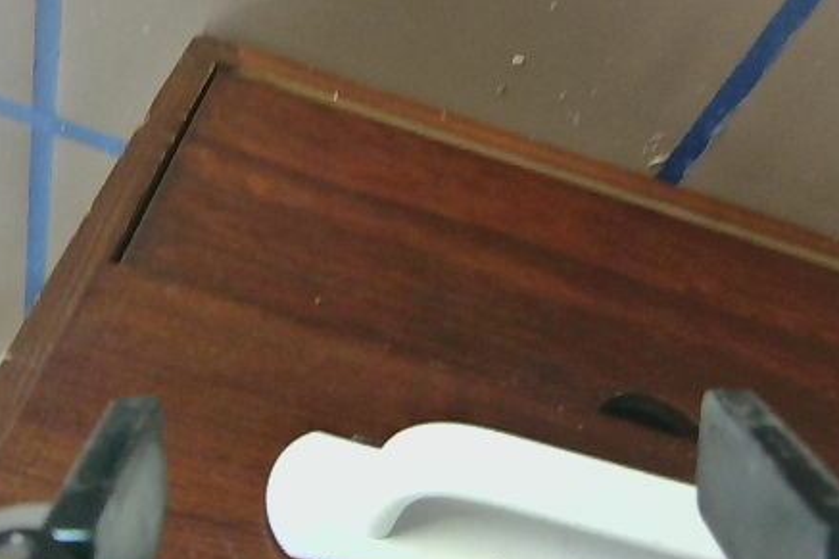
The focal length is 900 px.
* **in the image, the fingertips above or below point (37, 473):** above
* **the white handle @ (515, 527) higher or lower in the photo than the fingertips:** lower
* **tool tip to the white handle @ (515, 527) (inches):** 2.1
